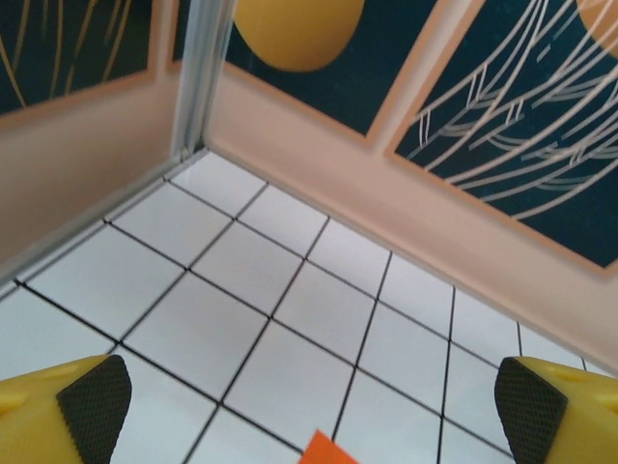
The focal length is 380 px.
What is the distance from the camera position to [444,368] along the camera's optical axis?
0.425 metres

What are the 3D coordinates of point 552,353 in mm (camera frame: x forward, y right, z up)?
(505, 328, -159)

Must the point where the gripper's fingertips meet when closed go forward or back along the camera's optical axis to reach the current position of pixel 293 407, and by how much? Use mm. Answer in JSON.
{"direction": "forward", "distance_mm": 241}

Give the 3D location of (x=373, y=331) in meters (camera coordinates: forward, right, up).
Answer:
(0.426, 0.074, -0.108)

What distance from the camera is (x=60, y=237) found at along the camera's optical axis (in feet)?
1.214

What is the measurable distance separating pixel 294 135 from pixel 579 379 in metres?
0.492

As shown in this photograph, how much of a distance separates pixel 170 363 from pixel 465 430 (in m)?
0.295

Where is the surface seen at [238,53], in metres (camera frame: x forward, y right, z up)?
(0.498, -0.089, 0.237)

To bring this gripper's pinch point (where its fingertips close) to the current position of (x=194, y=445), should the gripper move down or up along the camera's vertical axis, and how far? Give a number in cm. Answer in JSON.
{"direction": "down", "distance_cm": 12.6}

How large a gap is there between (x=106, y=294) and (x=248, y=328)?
134 mm

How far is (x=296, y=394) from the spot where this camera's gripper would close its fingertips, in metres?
0.274

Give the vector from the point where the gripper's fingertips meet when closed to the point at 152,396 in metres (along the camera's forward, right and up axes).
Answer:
(0.206, -0.124, -0.094)

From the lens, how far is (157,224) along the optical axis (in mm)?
423

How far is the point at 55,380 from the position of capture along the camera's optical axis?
7.7 cm

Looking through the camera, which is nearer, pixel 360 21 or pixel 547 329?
pixel 360 21

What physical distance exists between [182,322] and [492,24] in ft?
1.392

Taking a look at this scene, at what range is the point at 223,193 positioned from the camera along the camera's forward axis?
1.635ft

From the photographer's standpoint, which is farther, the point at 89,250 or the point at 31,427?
the point at 89,250

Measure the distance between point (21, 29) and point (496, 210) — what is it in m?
0.514

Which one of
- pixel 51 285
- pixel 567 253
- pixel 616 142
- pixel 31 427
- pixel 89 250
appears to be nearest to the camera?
pixel 31 427

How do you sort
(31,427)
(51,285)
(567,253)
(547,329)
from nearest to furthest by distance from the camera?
(31,427), (51,285), (567,253), (547,329)

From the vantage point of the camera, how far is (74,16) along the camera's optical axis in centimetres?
31.4

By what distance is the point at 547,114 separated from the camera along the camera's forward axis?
0.410 meters

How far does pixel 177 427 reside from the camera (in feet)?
0.957

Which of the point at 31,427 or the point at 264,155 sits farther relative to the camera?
the point at 264,155

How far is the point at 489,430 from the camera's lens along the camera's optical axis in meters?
0.389

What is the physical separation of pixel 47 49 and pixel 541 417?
1.291 feet
